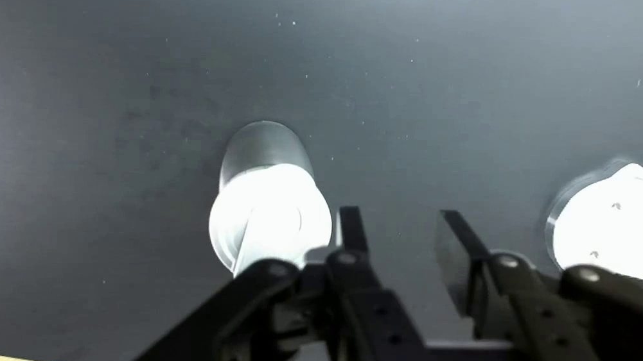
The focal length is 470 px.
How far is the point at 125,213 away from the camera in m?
0.559

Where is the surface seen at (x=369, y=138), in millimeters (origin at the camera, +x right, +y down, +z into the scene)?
(58, -52, 575)

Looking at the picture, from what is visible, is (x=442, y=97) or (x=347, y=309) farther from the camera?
(x=442, y=97)

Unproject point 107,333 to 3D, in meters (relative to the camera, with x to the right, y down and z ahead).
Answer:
(-0.273, 0.195, 0.595)

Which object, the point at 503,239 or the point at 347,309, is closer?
the point at 347,309

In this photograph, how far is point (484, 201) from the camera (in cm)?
61.8

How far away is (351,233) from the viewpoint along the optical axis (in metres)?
0.149

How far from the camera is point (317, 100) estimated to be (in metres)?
0.555

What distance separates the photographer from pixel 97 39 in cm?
50.8

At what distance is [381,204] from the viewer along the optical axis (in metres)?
0.600

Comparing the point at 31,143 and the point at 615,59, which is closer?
the point at 31,143

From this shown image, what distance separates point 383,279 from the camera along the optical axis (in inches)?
24.75

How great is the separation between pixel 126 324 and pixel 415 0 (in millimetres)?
530

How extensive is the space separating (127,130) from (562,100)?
0.528m

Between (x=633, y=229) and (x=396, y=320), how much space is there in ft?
2.217

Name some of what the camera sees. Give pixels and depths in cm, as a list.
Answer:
- black tabletop [96, 147]: 53.6 cm

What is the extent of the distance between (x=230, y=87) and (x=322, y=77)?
107mm

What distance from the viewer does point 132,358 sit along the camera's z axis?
0.608 metres
